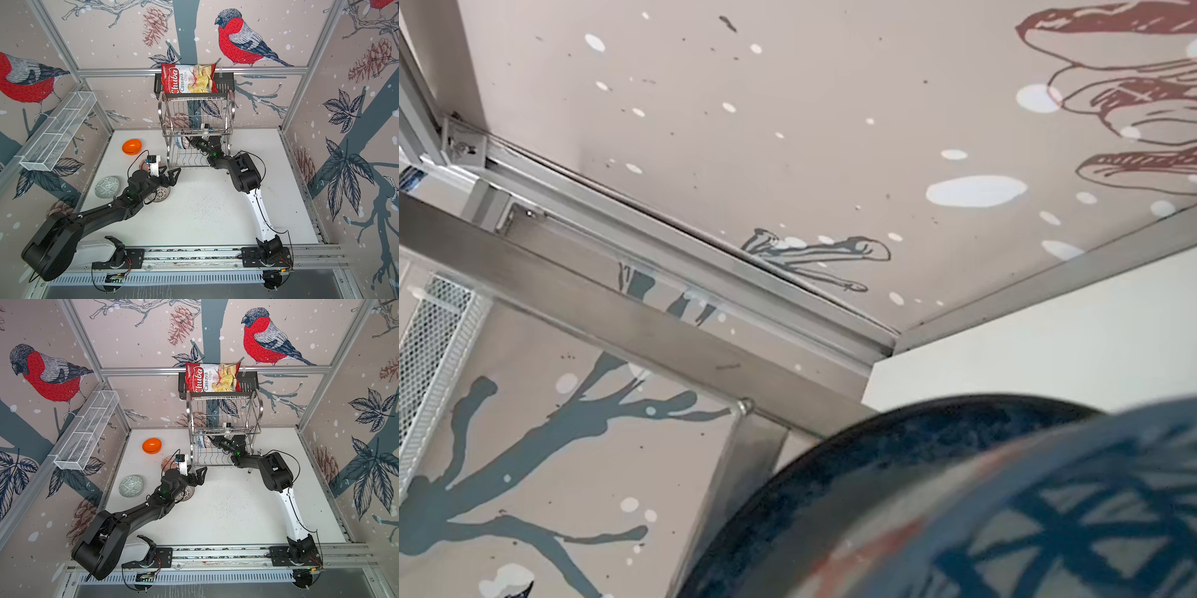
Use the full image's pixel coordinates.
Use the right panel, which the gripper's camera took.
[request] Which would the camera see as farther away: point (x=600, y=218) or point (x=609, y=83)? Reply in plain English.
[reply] That would be point (x=600, y=218).
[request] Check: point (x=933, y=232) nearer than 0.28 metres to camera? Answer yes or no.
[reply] no
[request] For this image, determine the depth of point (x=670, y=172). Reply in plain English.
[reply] About 0.570 metres from the camera.
